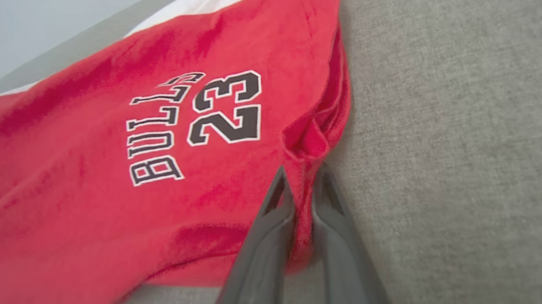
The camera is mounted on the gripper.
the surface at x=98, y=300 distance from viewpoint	0.124 m.
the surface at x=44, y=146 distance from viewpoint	0.177 m.
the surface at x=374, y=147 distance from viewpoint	0.103 m.
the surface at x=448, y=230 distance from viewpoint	0.079 m.
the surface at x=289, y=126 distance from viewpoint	0.110 m.
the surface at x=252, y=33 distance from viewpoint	0.156 m.
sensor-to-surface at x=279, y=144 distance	0.115 m.
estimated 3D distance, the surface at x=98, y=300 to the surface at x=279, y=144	0.096 m.
